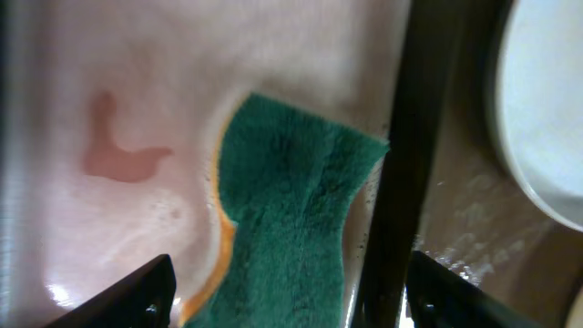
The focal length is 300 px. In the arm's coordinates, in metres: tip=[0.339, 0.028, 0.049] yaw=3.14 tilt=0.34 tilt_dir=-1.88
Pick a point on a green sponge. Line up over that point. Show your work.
Green sponge: pixel (291, 210)
Where the gripper would land: (282, 239)
Offset right in the image ≈ 0.004 m
Offset up in the image ≈ 0.012 m
Image right, in the arm's axes = (cos(yaw), sin(yaw)) = (cos(3.14), sin(3.14)) = (-1.000, 0.002)
Image up, in the arm's axes = (-sin(yaw), cos(yaw)) = (-0.002, -1.000)
Move = offset right × image right + offset up × image up = 0.004 × (-1.000, 0.002) + 0.012 × (-0.002, -1.000) = (-0.004, -0.012) m
New position = tip + move = (0.339, 0.028) + (-0.004, -0.012) = (0.335, 0.016) m
Length of the move = √((-0.004)² + (-0.012)²) = 0.013 m
Lined up before the move (within 0.02 m)? 0.013 < 0.02, so yes
